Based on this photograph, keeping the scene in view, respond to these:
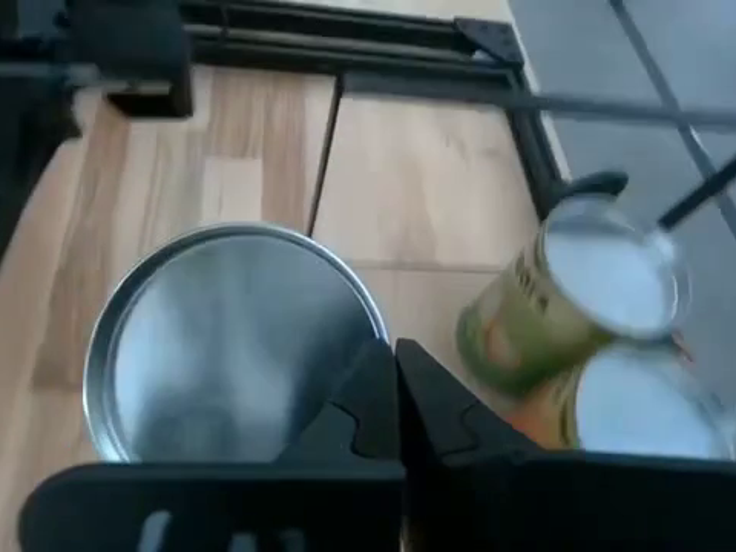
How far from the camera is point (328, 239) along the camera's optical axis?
1.192ft

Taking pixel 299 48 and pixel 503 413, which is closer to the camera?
pixel 503 413

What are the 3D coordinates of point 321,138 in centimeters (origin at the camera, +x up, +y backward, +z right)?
(11.3, -41.2, -3.9)

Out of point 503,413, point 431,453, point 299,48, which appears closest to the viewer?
point 431,453

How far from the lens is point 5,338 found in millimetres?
280

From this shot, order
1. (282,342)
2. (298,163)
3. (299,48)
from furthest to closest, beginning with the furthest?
(299,48) > (298,163) > (282,342)

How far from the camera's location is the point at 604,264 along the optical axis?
0.222 metres

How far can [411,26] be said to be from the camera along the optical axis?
47.4 cm

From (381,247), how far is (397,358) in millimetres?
277

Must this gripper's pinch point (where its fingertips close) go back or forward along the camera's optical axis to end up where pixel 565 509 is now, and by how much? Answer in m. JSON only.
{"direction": "back", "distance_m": 0.072}

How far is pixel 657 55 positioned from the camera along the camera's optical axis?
210.2 centimetres

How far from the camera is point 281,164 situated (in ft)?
1.277

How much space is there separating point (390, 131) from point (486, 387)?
0.244 metres

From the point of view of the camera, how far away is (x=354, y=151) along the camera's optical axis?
41.2 cm

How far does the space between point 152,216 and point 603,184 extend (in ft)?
1.109

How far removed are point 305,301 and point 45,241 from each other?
10.60 inches

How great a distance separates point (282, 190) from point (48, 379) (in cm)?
20.1

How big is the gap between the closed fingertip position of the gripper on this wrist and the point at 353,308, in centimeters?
2.7

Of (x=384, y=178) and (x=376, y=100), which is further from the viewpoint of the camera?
(x=376, y=100)

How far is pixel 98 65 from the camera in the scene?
17.0 cm

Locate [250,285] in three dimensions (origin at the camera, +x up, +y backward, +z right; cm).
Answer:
(-0.3, -13.3, -3.2)

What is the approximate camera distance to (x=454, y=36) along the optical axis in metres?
0.481

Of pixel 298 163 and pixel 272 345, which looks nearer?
pixel 272 345

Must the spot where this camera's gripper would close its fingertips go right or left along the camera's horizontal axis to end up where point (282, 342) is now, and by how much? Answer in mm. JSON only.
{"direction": "left", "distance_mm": 26}

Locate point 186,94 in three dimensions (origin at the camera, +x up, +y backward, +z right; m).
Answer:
(0.075, -0.201, -0.075)

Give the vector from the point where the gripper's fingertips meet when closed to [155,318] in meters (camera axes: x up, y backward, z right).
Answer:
(0.008, -0.023, -0.061)
